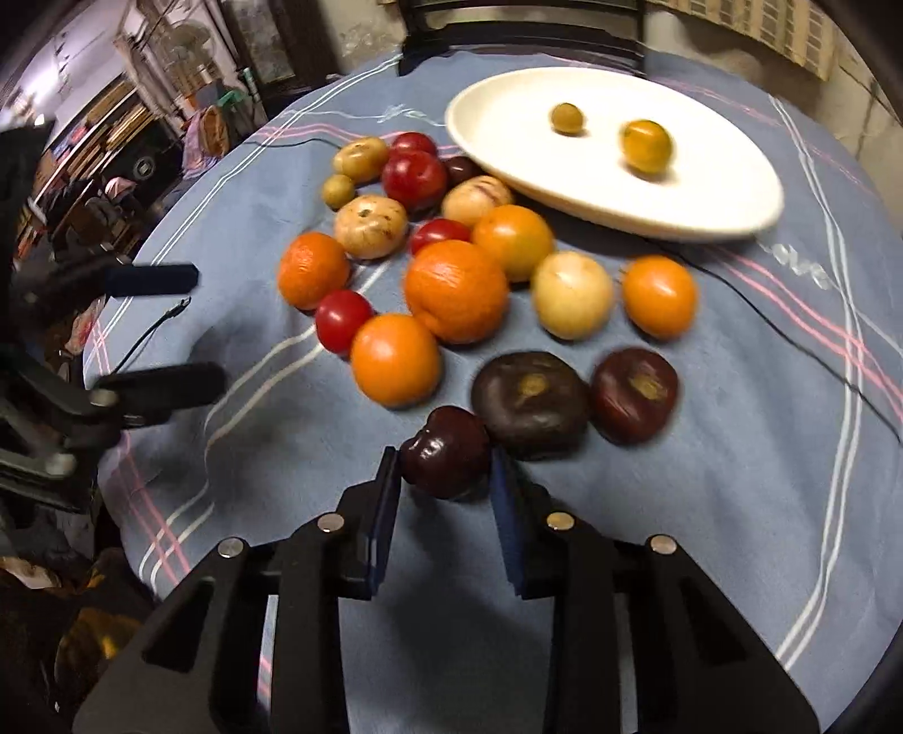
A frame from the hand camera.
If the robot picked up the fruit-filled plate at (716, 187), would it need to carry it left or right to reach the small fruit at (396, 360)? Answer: left
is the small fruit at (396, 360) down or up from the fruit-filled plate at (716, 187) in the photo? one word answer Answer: down
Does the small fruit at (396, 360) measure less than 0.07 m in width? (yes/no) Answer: Yes
